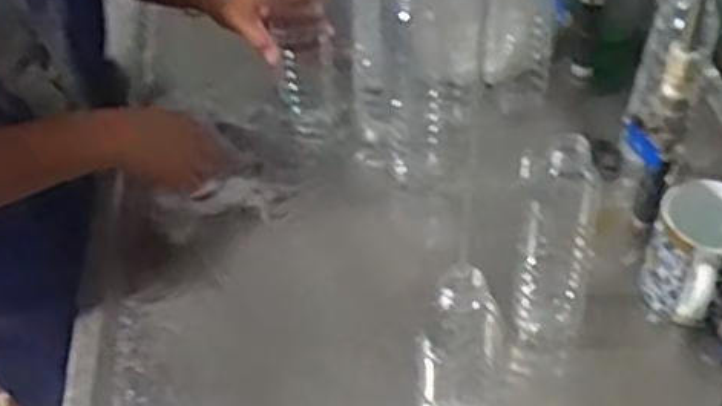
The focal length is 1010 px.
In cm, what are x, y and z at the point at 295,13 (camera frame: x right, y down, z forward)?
(-6.4, -18.9, 103.2)

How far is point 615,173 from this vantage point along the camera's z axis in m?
1.03

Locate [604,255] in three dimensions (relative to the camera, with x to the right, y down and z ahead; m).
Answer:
(0.252, 0.054, 1.029)

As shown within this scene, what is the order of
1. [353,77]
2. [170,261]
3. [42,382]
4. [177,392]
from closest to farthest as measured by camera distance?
1. [177,392]
2. [170,261]
3. [353,77]
4. [42,382]

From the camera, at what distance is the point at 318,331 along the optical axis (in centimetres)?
89.9

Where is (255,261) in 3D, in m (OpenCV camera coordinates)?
(-0.100, 0.056, 0.973)

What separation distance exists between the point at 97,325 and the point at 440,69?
39.7 cm

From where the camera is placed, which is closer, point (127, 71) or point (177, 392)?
point (177, 392)

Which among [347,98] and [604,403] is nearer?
[604,403]

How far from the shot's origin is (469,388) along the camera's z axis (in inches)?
31.17

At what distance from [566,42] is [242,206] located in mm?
397

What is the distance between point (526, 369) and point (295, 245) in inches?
10.05

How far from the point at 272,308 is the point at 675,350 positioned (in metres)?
0.37

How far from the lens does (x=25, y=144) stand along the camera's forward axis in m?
0.86

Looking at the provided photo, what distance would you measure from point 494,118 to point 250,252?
310 millimetres

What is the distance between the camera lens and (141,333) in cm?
87.9

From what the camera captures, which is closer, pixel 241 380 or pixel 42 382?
pixel 241 380

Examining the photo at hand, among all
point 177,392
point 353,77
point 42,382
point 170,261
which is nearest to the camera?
point 177,392

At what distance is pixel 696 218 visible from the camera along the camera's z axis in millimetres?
846

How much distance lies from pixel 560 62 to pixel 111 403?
1.980 feet

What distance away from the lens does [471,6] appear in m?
1.01

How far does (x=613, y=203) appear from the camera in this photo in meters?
1.03

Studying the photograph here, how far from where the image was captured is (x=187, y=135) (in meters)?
1.01
